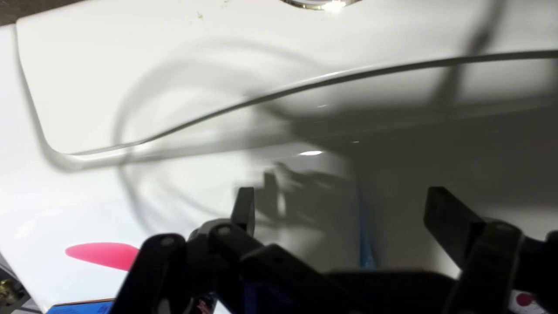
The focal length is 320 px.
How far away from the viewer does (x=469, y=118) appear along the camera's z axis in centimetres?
23.4

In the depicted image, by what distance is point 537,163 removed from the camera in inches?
9.12

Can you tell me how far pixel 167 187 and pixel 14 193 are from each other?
0.476 feet

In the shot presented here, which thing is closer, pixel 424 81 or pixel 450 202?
pixel 450 202

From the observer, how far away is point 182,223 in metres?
0.276

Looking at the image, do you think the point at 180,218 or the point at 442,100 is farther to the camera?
the point at 180,218

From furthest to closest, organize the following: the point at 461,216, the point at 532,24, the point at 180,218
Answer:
the point at 180,218 → the point at 532,24 → the point at 461,216

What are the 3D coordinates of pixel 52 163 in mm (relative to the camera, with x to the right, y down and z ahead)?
(-200, 4, 280)

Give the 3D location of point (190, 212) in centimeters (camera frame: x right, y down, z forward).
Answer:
(-7.8, 4.6, 27.2)

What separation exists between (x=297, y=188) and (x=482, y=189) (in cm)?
13.9

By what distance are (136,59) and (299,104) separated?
14.1cm

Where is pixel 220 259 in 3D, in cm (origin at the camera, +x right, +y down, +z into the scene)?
(-2.1, 3.4, 11.0)

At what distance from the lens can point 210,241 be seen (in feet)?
0.367

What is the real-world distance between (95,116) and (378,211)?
0.247m

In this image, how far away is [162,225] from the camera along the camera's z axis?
279mm

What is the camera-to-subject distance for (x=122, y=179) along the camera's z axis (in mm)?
272

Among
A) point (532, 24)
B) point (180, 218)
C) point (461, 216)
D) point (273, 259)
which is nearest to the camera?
point (273, 259)

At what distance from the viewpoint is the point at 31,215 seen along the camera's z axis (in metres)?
0.289

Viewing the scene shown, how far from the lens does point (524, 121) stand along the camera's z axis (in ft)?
0.751

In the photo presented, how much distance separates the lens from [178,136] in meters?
0.261

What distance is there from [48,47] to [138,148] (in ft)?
0.410

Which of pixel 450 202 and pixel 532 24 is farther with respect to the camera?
pixel 532 24

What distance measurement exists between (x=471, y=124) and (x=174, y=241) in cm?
22.3
